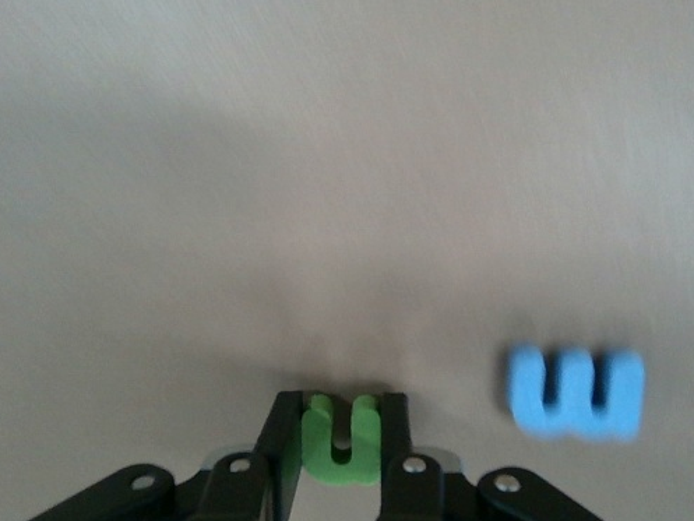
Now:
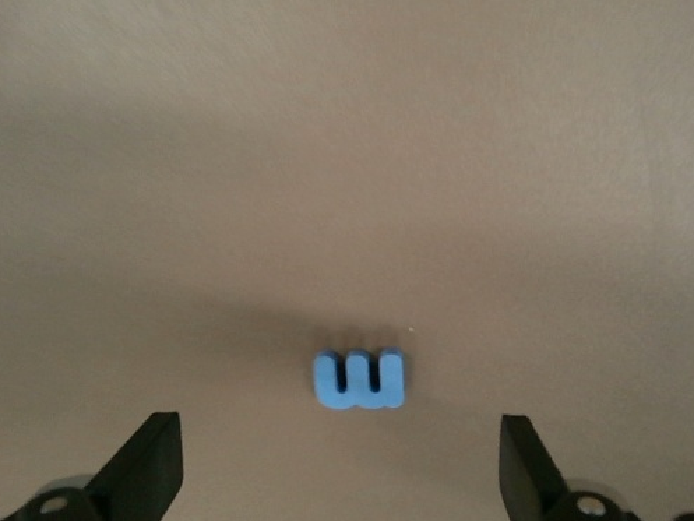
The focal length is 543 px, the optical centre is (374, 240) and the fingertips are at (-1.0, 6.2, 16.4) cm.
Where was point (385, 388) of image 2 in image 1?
[615, 409]
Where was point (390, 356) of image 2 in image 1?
[624, 358]
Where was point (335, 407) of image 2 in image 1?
[538, 433]
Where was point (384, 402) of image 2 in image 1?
[611, 433]
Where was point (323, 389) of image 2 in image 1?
[526, 402]
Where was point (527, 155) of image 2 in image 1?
out of view
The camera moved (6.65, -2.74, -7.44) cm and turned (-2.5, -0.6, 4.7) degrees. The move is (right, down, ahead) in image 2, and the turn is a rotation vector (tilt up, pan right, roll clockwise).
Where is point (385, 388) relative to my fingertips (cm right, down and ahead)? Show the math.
In image 1: (615, 409)
Lens distortion: small
Corrected for the turn = (615, 409) rotated by (2.5, 0.6, -4.7) degrees = (631, 364)
Shift in x = 631 - 385 = 246 px
Pixels from centre = 631 - 374 = 257 px
Depth = (focal length × move right - pixels from centre × move ahead) / shift = (543 × 6.65 - 257 × (-7.44)) / 246 = (3610.95 - (-1912.08)) / 246 = 5523.03 / 246 = 22.5 cm
Right of the camera = (x - centre x) × depth / focal length = (385 - 374) × 22.5 / 543 = 0.5 cm
Down from the camera = (y - centre y) × depth / focal length = (388 - 240) × 22.5 / 543 = 6.1 cm
Offset = (right, down, depth) - fingertips = (0.5, 6.1, 22.5) - (-1.0, 6.2, 16.4) = (1.5, -0.1, 6.1) cm
Between the fingers? no
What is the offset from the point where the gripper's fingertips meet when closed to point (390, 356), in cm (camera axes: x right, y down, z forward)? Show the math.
In image 1: (624, 358)
Lens distortion: small
Corrected for the turn = (624, 358) rotated by (2.5, 0.6, -4.7) degrees = (637, 313)
Shift in x = 637 - 390 = 247 px
Pixels from centre = 637 - 374 = 263 px
Depth = (focal length × move right - pixels from centre × move ahead) / shift = (543 × 6.65 - 263 × (-7.44)) / 247 = (3610.95 - (-1956.72)) / 247 = 5567.67 / 247 = 22.5 cm
Right of the camera = (x - centre x) × depth / focal length = (390 - 374) × 22.5 / 543 = 0.7 cm
Down from the camera = (y - centre y) × depth / focal length = (356 - 240) × 22.5 / 543 = 4.8 cm
Offset = (right, down, depth) - fingertips = (0.7, 4.8, 22.5) - (-1.0, 6.2, 16.4) = (1.7, -1.4, 6.1) cm
Between the fingers? no
